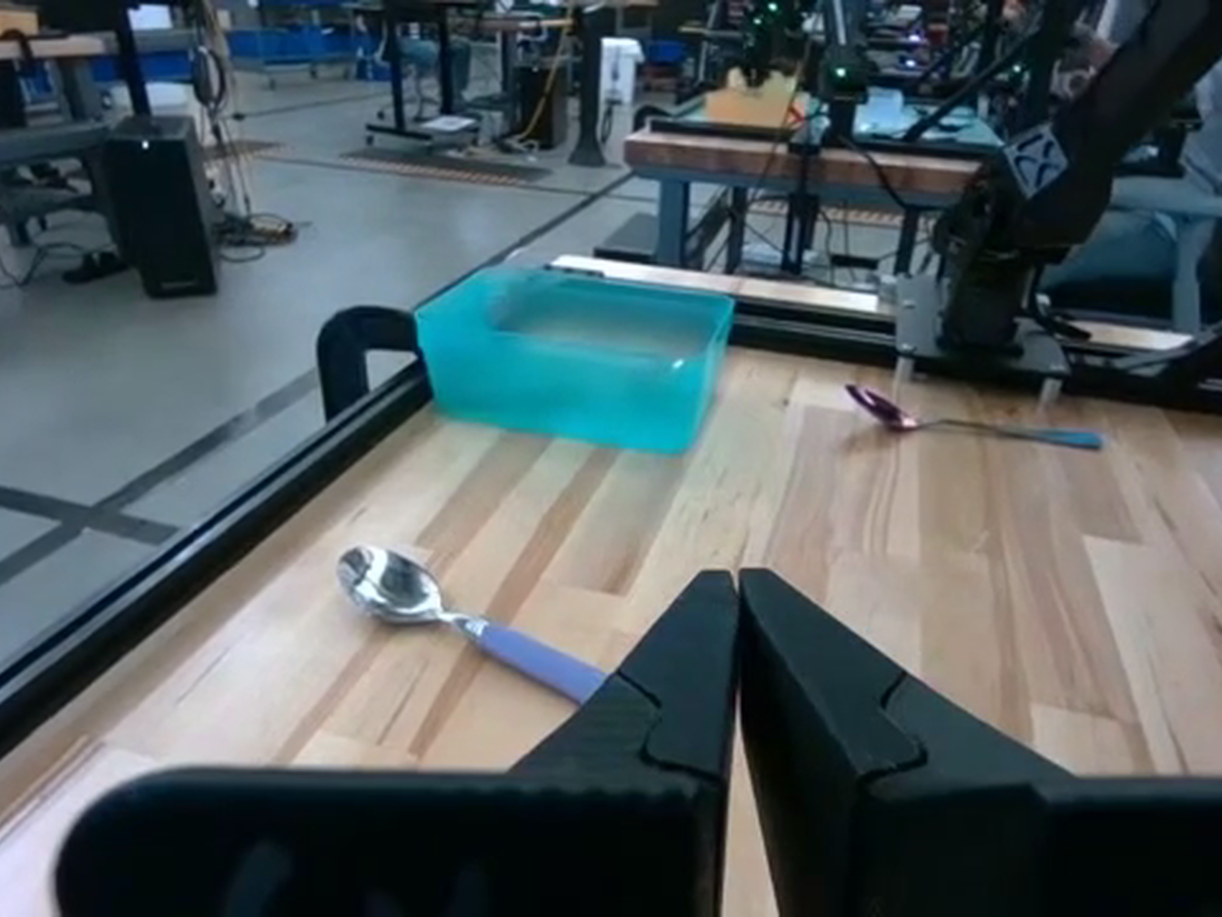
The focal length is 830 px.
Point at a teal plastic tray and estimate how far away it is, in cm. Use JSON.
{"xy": [574, 352], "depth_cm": 49.6}
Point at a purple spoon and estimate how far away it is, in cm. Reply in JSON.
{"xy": [968, 421], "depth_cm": 57.3}
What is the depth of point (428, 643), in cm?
35.6
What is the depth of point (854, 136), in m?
1.60
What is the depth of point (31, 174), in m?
3.40
